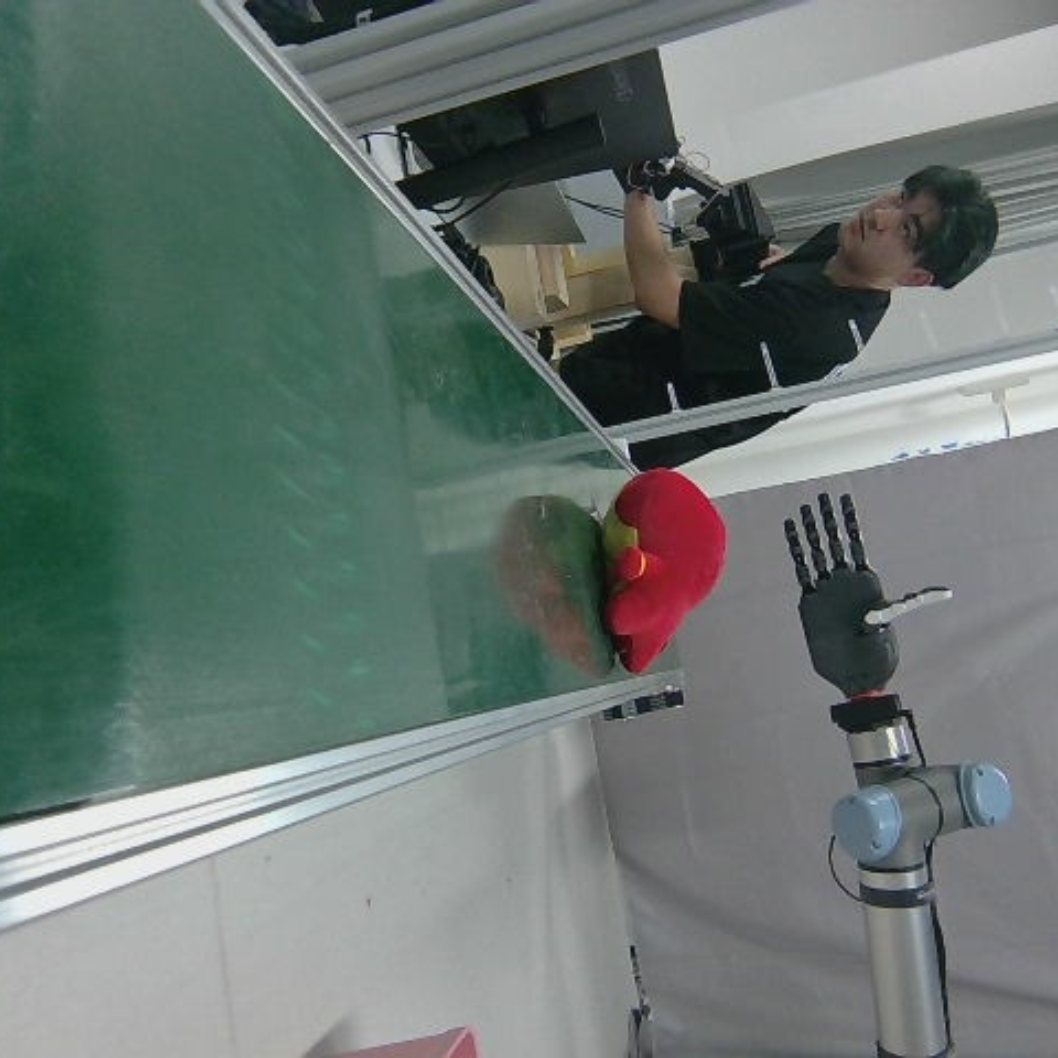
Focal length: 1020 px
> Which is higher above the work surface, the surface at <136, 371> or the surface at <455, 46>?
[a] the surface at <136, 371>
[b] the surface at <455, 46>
[b]
